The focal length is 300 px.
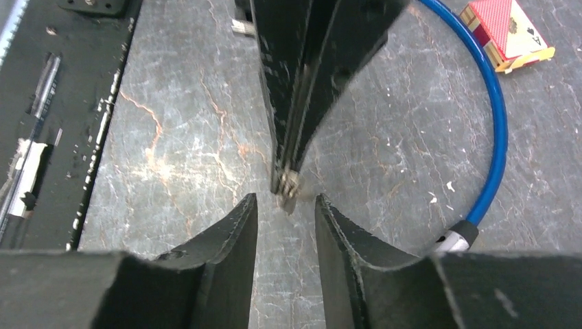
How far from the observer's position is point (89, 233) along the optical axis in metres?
0.26

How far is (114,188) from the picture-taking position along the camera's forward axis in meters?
0.28

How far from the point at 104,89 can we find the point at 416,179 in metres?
0.34

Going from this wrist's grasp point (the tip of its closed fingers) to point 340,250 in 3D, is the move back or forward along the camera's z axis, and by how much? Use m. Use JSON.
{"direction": "back", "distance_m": 0.068}

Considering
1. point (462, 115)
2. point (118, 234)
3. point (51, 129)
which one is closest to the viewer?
point (118, 234)

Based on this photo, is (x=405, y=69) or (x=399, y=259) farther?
(x=405, y=69)

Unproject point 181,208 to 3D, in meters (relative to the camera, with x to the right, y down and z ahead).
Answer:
(-0.101, 0.040, 0.276)

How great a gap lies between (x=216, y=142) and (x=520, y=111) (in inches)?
13.66

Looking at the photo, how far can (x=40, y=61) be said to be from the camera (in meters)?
0.31

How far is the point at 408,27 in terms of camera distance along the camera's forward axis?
367mm

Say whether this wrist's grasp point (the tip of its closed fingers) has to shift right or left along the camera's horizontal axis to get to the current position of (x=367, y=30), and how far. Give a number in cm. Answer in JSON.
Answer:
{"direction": "right", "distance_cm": 2.8}

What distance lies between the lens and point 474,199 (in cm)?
30.2

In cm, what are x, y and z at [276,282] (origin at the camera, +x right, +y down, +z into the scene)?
(-1.1, 10.4, 26.2)

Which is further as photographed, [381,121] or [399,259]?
[381,121]

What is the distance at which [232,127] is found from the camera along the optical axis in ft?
1.00

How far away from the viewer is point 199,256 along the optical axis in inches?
2.88

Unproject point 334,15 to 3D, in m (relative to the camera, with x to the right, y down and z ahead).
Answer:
(0.015, -0.050, 0.098)

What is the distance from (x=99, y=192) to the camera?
274 millimetres

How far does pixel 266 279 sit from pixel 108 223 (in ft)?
0.50

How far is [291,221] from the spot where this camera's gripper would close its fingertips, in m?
0.14

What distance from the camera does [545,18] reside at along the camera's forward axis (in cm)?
39.2

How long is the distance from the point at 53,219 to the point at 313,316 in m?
0.25

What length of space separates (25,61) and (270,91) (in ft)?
1.08

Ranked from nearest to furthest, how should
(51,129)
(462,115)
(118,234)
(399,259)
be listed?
(399,259) < (118,234) < (51,129) < (462,115)

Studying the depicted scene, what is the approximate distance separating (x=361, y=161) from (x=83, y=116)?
285 millimetres

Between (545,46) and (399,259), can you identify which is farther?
(545,46)

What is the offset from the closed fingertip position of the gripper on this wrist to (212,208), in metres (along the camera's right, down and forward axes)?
(-0.071, 0.023, 0.129)
